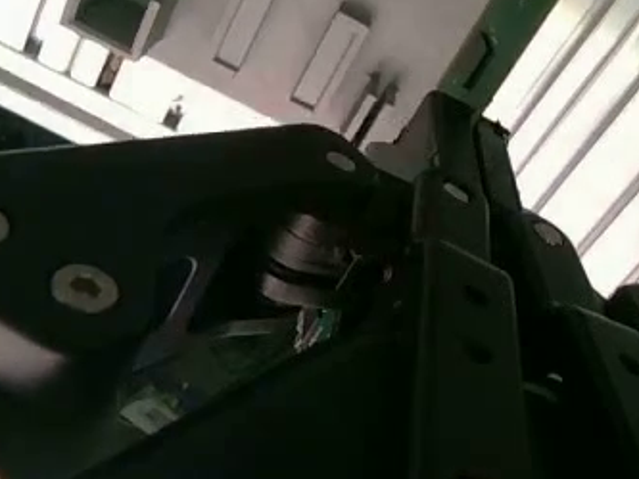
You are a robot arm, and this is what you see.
farther from viewpoint the surface at (242, 267) vs the surface at (254, 29): The surface at (254, 29).
camera proximity the surface at (411, 418) vs the surface at (244, 112): The surface at (411, 418).
the surface at (242, 267) → the surface at (244, 112) length: 0.315 metres.
the surface at (463, 313) or the surface at (367, 0) farther away: The surface at (367, 0).
the surface at (486, 320) camera range: 0.088 metres.
distance between the surface at (254, 29) and the surface at (486, 320): 0.309 metres.
spatial distance the surface at (463, 313) to the surface at (411, 418): 0.020 metres.
